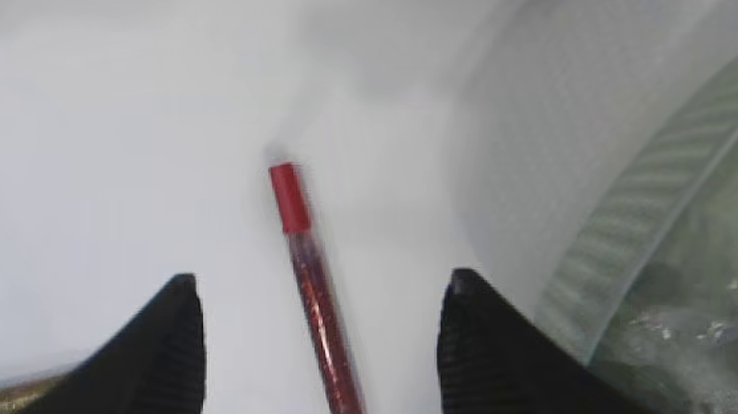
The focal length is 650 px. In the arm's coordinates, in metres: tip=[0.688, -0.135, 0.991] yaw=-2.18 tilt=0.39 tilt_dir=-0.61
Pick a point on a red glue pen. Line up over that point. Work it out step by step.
Red glue pen: at (316, 299)
Where the gripper would land: (312, 192)
Offset right in the image ≈ 0.002 m
Offset up in the image ≈ -0.048 m
Image right, in the arm's axes = (cos(yaw), sin(yaw)) = (cos(-2.18), sin(-2.18)) = (-0.572, -0.820)
Image up, in the arm's axes = (-sin(yaw), cos(yaw)) = (0.820, -0.572)
Move = offset right * image right + offset up * image up = 0.002 * (-0.572, -0.820) + (-0.048) * (0.820, -0.572) = (-0.041, 0.026) m
New position = tip + move = (0.688, -0.135) + (-0.041, 0.026) = (0.647, -0.109) m
Length of the move = sqrt((-0.041)^2 + 0.026^2) = 0.049 m
Already lined up (within 0.02 m)? 0.049 >= 0.02, so no
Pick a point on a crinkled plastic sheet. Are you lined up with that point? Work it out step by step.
Crinkled plastic sheet: at (681, 352)
Where the gripper would land: (312, 192)
Offset right in the image ≈ 0.151 m
Offset up in the image ≈ -0.063 m
Image right, in the arm's axes = (cos(yaw), sin(yaw)) = (cos(-2.18), sin(-2.18)) = (-0.572, -0.820)
Image up, in the arm's axes = (-sin(yaw), cos(yaw)) = (0.820, -0.572)
Move = offset right * image right + offset up * image up = 0.151 * (-0.572, -0.820) + (-0.063) * (0.820, -0.572) = (-0.138, -0.088) m
New position = tip + move = (0.688, -0.135) + (-0.138, -0.088) = (0.550, -0.223) m
Length of the move = sqrt((-0.138)^2 + (-0.088)^2) = 0.164 m
Lined up (within 0.02 m)? 0.164 >= 0.02, so no
